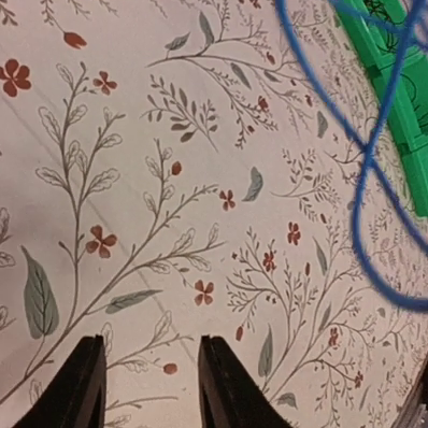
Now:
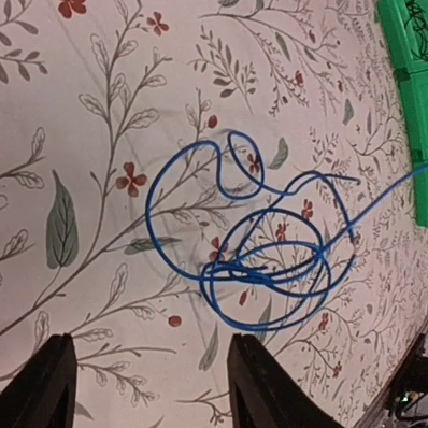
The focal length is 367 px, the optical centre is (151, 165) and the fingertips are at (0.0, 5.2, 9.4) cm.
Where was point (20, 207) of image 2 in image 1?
out of view
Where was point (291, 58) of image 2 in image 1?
[252, 85]
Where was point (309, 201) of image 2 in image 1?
[294, 223]
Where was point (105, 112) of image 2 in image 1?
[64, 181]
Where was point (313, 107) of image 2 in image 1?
[283, 128]
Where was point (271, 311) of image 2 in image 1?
[273, 339]
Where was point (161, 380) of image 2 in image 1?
[167, 426]
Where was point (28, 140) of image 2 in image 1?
out of view
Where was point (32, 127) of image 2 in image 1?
out of view
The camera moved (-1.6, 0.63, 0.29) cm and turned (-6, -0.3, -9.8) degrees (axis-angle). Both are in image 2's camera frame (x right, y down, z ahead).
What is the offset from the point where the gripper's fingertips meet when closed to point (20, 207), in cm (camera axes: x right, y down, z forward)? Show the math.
Same point in image 1: out of view, so can't triangulate
Depth ≈ 12.1 cm
Right of the camera ≈ -4.5 cm
Down from the camera ≈ 1.4 cm
From the fingertips = (right, down, depth) - fingertips = (-4.5, 1.4, 12.1) - (0.0, 5.2, 9.4) = (-4.5, -3.8, 2.7) cm
Between the fingers? no
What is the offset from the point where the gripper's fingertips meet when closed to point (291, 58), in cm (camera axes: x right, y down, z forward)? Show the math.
Same point in image 1: (252, 85)
Lens distortion: too large to triangulate
Depth ≈ 23.9 cm
Right of the camera ≈ 9.9 cm
Down from the camera ≈ -7.6 cm
From the fingertips = (right, down, depth) - fingertips = (9.9, -7.6, 23.9) - (0.0, 5.2, 9.4) = (9.9, -12.8, 14.5) cm
Between the fingers? no
